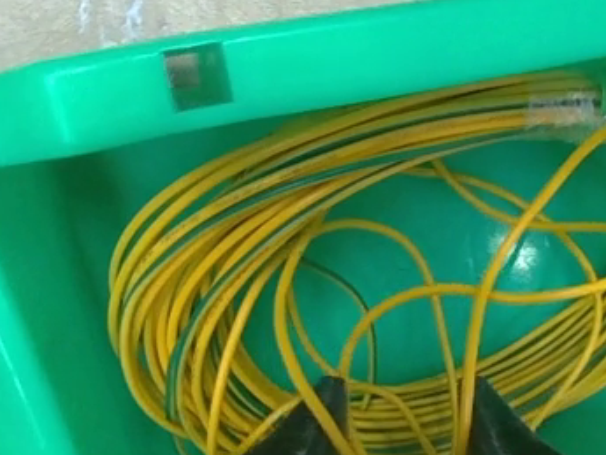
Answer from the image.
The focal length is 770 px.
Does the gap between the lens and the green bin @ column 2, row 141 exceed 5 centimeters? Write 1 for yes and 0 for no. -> 1
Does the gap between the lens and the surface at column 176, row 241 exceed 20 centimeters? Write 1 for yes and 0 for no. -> 0
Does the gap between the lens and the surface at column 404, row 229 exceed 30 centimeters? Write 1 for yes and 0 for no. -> 0
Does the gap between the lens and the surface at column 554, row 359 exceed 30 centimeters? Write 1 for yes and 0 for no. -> 0
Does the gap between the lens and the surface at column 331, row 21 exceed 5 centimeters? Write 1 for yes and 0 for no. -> 1
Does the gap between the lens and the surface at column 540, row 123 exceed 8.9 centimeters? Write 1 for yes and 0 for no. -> 1
